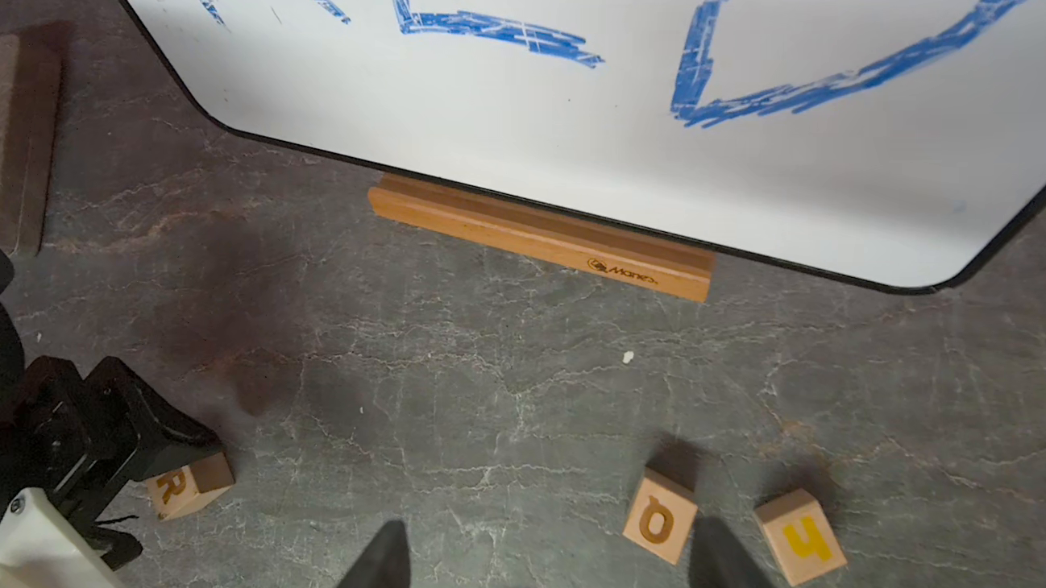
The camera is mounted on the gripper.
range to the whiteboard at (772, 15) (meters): 0.177
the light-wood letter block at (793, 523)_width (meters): 0.030
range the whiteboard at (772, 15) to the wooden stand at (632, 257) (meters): 0.124
